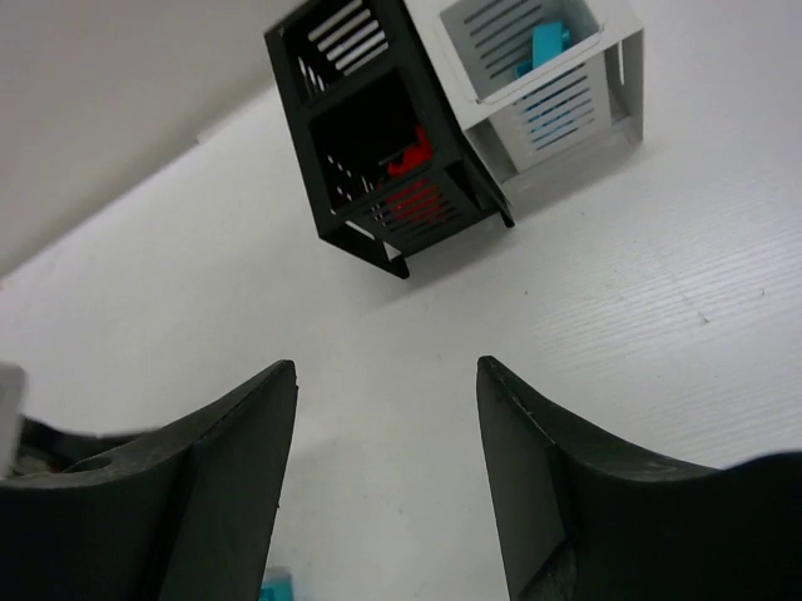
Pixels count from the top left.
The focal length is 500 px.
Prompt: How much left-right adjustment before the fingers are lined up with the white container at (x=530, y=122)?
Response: right by 89 millimetres

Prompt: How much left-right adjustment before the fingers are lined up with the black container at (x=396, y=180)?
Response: right by 2 millimetres

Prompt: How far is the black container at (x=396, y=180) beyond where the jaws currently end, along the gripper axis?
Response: around 173 millimetres

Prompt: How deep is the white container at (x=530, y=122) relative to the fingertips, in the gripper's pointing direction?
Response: around 215 millimetres

